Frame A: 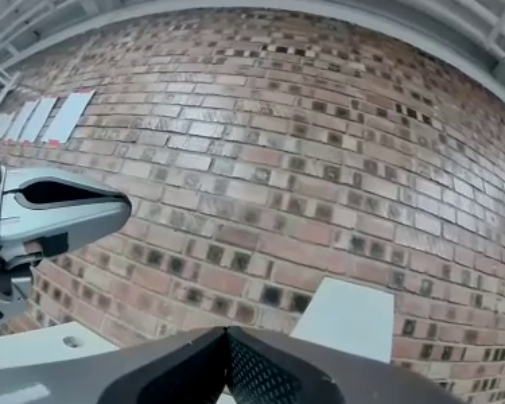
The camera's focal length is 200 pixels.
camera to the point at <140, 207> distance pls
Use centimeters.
53.5 centimetres.
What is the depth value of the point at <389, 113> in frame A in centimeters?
64.2 centimetres.
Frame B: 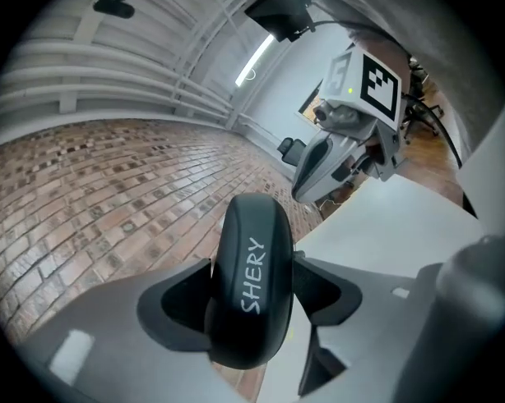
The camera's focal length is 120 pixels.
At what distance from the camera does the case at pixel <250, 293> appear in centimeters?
8.0 centimetres.
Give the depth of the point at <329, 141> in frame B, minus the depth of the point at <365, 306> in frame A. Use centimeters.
-15.5 centimetres.
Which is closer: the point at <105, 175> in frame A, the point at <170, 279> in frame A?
The point at <170, 279> in frame A.
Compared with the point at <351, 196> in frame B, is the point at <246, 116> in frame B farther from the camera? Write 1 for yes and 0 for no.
1
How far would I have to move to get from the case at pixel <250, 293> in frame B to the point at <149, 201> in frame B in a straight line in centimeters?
51.2 centimetres.
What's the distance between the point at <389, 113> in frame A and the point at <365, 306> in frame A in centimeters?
66.5 centimetres.
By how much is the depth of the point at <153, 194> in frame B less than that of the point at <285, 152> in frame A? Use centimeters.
15.9 centimetres.
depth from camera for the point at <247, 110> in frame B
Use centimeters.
275.3 centimetres.
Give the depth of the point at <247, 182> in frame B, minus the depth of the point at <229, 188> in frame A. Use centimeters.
48.6 centimetres.
